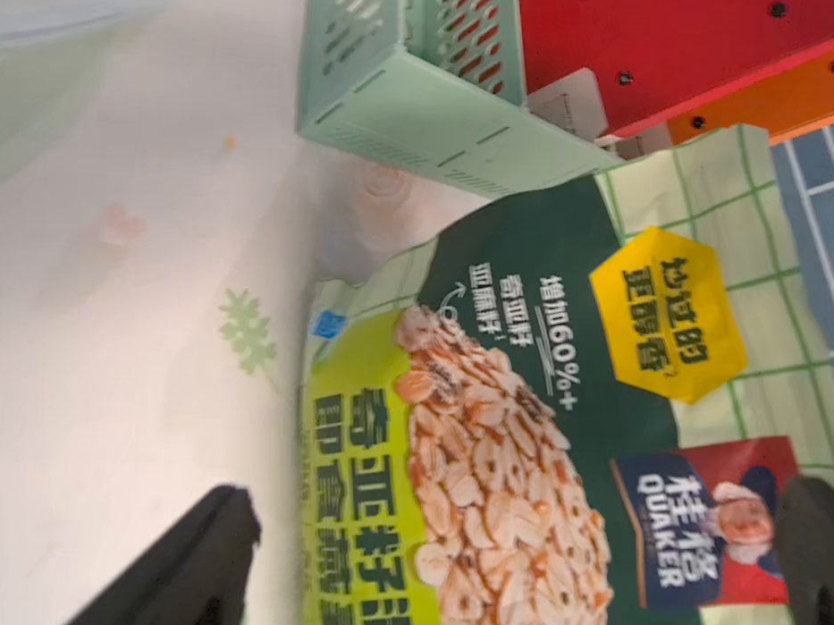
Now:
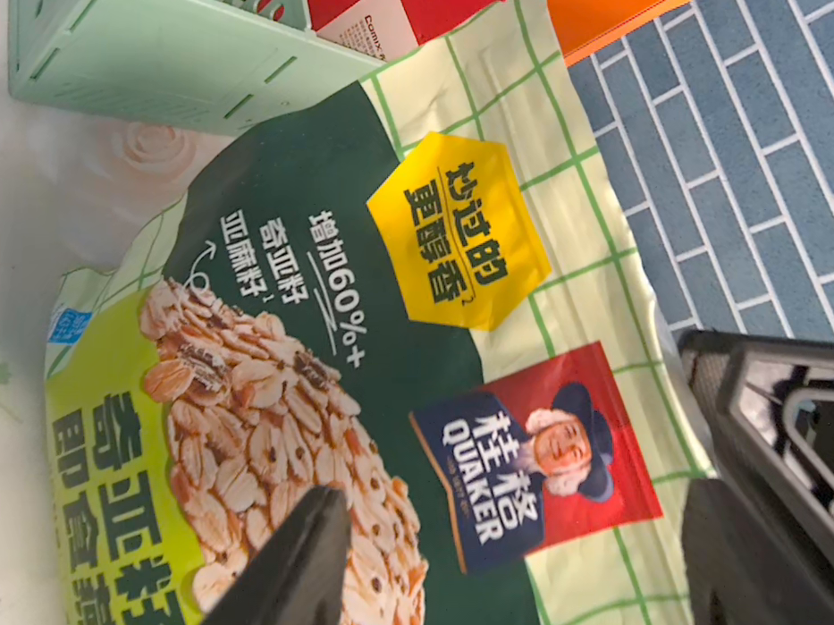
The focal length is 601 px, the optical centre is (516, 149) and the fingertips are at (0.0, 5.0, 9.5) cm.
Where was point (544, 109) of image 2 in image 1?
[755, 226]
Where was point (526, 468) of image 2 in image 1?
[710, 530]
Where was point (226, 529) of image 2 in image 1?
[448, 518]
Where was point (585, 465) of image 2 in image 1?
[765, 541]
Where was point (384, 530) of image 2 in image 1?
[578, 553]
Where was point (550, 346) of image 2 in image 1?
[742, 429]
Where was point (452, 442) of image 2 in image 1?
[646, 492]
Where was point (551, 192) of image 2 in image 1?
[753, 298]
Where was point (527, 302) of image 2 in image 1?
[725, 387]
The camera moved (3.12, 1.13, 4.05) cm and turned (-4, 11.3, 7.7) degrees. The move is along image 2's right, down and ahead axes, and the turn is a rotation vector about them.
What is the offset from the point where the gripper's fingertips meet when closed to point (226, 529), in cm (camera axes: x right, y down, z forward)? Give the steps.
Same point in image 1: (448, 518)
Lens distortion: small
Without the rotation = (448, 518) rotated by (4, -11.3, -7.7) degrees = (377, 487)
Disparity in x = 377 - 226 = 151 px
Pixels from centre = 377 - 516 = -139 px
Depth = (focal length × move right - pixels from centre × move ahead) / disparity = (601 × 3.12 - (-139) × 4.05) / 151 = (1875.12 - (-562.95)) / 151 = 2438.07 / 151 = 16.1 cm
Right of the camera ≈ -7.8 cm
Down from the camera ≈ 9.4 cm
Offset = (right, down, depth) - fingertips = (-7.8, 9.4, 16.1) - (0.0, 5.0, 9.5) = (-7.8, 4.4, 6.6) cm
Between the fingers? no
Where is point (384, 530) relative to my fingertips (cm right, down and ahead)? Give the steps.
Same point in image 1: (578, 553)
Lens distortion: small
Without the rotation = (578, 553) rotated by (4, -11.3, -7.7) degrees = (508, 488)
Disparity in x = 508 - 384 = 124 px
Pixels from centre = 508 - 516 = -8 px
Depth = (focal length × move right - pixels from centre × move ahead) / disparity = (601 × 3.12 - (-8) × 4.05) / 124 = (1875.12 - (-32.4)) / 124 = 1907.52 / 124 = 15.4 cm
Right of the camera ≈ -3.4 cm
Down from the camera ≈ 9.1 cm
Offset = (right, down, depth) - fingertips = (-3.4, 9.1, 15.4) - (0.0, 5.0, 9.5) = (-3.4, 4.1, 5.9) cm
Between the fingers? no
